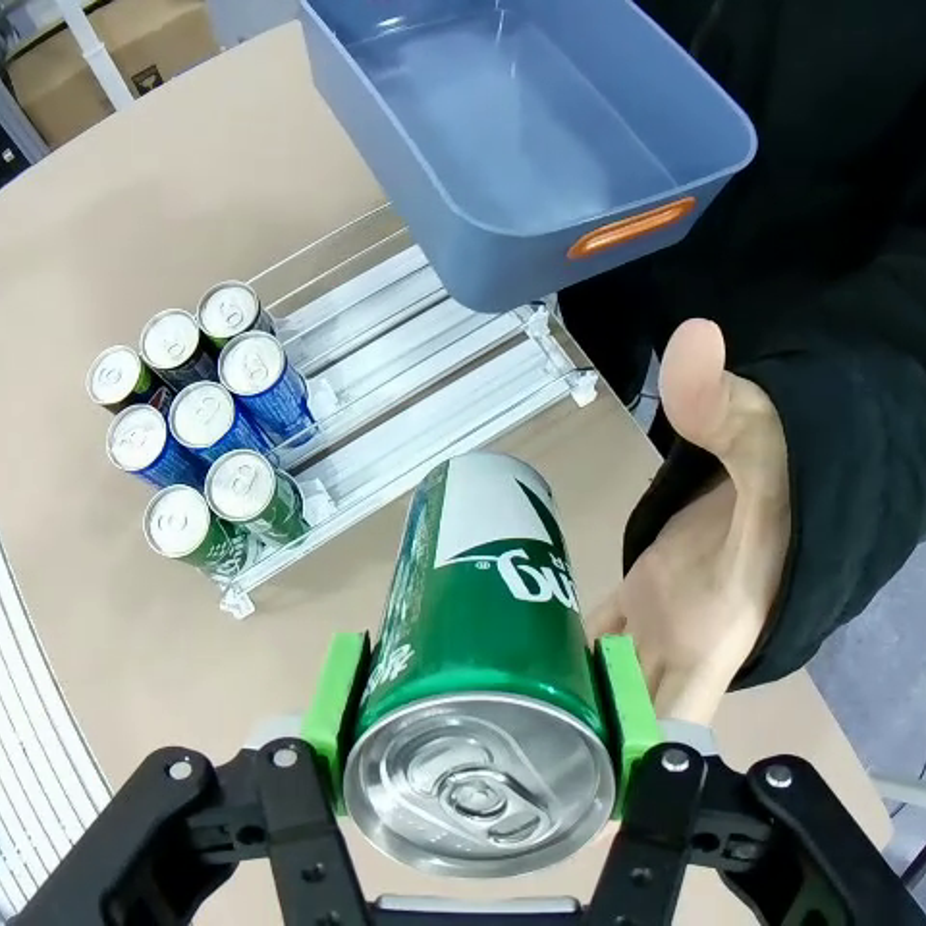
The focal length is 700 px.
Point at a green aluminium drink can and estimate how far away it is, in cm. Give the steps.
Pixel: (249, 492)
Endpoints: (245, 526), (274, 469)
Size in the image = sqrt((274 - 245)^2 + (526 - 469)^2) = 64 px
True size: about 4.5 cm
Depth = focal length * true size / size in the image = 700 * 4.5 / 64 = 49.2 cm
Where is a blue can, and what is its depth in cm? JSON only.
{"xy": [259, 375], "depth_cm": 49.1}
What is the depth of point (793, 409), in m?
0.246
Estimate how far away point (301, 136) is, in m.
0.715
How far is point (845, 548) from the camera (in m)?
0.249
